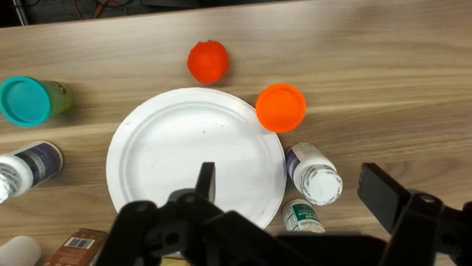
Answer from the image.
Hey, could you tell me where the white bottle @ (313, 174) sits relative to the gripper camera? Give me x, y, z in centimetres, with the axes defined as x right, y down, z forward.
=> (7.5, 3.9, 26.4)
